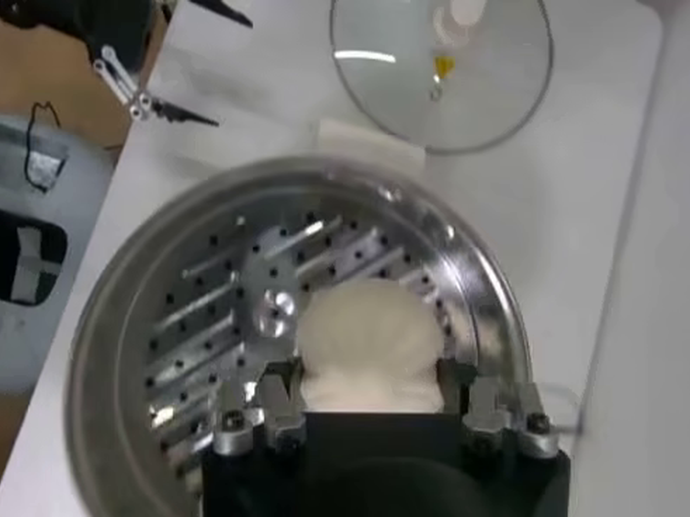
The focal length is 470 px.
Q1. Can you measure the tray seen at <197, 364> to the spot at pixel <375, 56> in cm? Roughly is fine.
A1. About 41 centimeters.

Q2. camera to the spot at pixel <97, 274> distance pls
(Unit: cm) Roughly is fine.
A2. About 49 centimeters.

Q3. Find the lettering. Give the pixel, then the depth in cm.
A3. Not found.

